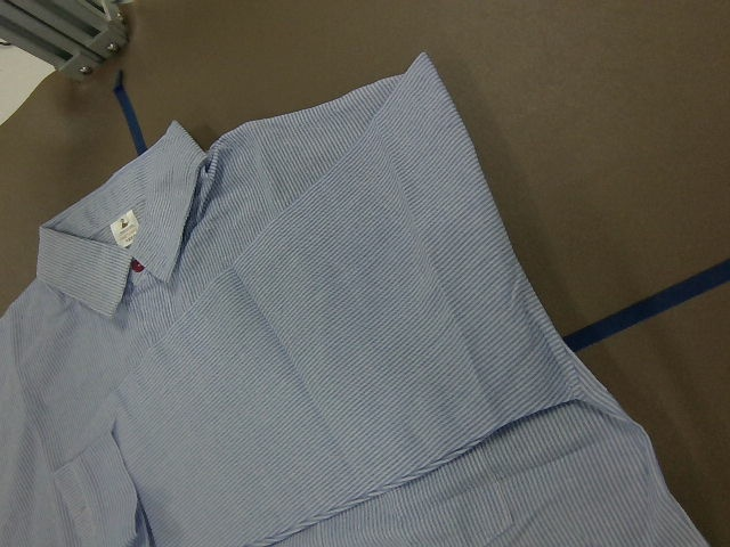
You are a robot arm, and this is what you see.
camera proximity the spot at pixel (x=288, y=135) vs the spot at pixel (x=495, y=276): spot at pixel (x=495, y=276)
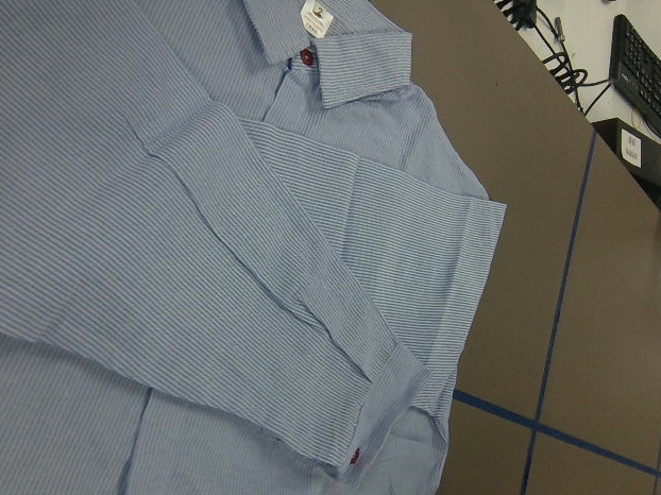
camera proximity the spot at pixel (x=201, y=431) vs the spot at pixel (x=494, y=200): spot at pixel (x=201, y=431)
